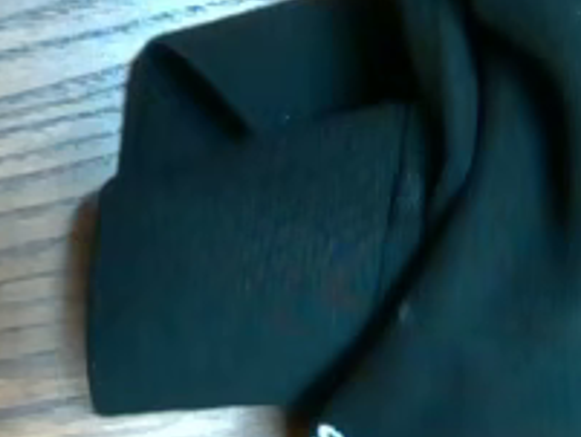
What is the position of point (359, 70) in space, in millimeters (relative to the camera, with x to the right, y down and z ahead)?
(14, -31, 204)

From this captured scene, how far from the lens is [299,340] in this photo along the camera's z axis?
7.05 inches

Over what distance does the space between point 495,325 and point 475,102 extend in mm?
39

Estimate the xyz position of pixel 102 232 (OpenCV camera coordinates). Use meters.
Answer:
(-0.037, 0.003, 0.182)

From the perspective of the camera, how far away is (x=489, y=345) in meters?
0.17

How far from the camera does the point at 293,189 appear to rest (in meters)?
0.17

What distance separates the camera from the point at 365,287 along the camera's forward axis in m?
0.17

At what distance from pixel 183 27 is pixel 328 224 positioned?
0.227ft

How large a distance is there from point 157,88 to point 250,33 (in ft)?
0.08

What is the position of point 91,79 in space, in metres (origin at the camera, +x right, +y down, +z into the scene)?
(-0.045, -0.031, 0.211)

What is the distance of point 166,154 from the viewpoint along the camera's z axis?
205 mm

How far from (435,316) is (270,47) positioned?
0.234 feet

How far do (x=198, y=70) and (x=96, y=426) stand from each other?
83 mm

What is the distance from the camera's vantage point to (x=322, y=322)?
0.580 feet

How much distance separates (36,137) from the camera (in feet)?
0.68

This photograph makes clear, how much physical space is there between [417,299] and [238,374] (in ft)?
0.13

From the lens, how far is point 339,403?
0.18 meters

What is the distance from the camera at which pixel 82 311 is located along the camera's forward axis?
20.9cm
